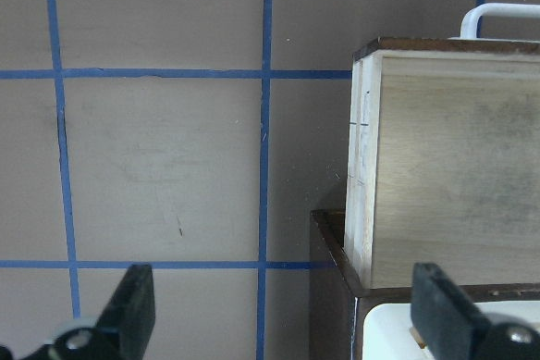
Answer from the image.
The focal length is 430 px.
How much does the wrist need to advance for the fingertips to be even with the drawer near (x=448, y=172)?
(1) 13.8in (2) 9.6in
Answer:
(2) 9.6in
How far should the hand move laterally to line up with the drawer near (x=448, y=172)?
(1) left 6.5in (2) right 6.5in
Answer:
(2) right 6.5in
